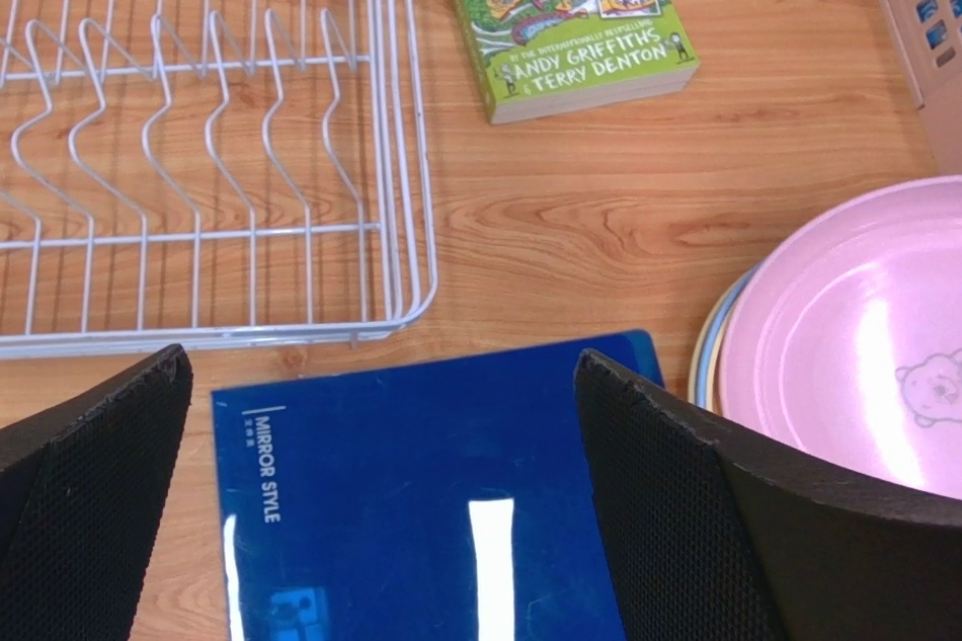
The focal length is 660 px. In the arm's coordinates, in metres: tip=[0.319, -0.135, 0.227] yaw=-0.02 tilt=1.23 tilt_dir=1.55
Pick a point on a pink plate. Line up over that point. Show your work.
Pink plate: at (873, 348)
Where the gripper would land: (376, 456)
Gap right in the image: about 0.266 m
Gap up in the image: about 0.057 m
Image right, in the arm's axes = (cos(yaw), sin(yaw)) = (cos(-0.02), sin(-0.02)) = (1.000, -0.020)
Image up, in the arm's axes = (-sin(yaw), cos(yaw)) = (0.020, 1.000)
Move = gap right * image right + gap up * image up = 0.266 * (1.000, -0.020) + 0.057 * (0.020, 1.000) = (0.267, 0.052) m
Target = tip + move = (0.319, -0.135) + (0.267, 0.052) = (0.586, -0.083) m
Distance to move = sqrt(0.267^2 + 0.052^2) = 0.272 m
Lined up before the move (within 0.02 m)? 0.272 >= 0.02, so no
